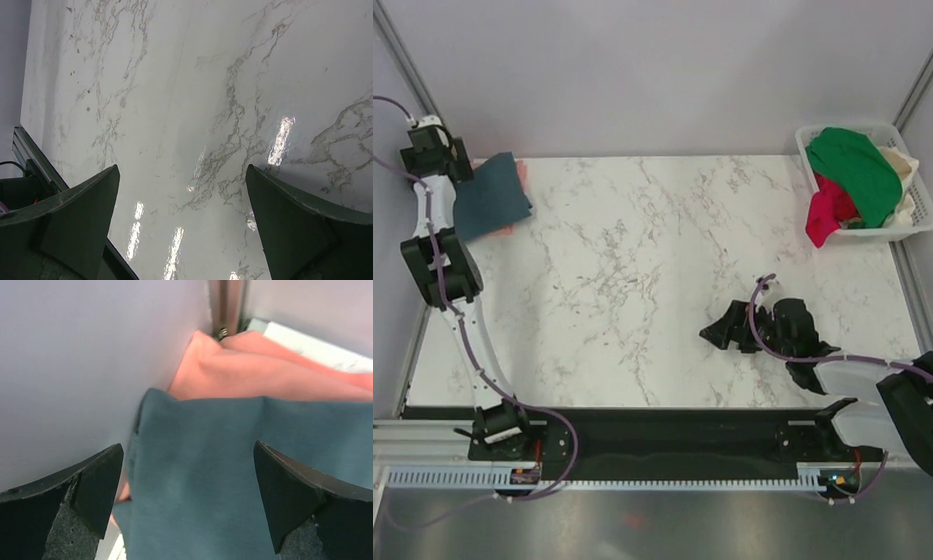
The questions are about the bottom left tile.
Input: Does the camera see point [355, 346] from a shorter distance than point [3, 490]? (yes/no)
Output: No.
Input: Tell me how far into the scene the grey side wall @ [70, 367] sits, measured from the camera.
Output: 4.1 in.
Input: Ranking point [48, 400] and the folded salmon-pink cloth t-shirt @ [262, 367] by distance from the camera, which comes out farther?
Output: The folded salmon-pink cloth t-shirt @ [262, 367].
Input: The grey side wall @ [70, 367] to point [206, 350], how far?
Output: 5.7 in.
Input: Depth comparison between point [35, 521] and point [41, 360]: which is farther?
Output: Point [41, 360].
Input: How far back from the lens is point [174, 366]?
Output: 8.2 in.
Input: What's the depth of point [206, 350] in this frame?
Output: 8.7 in.
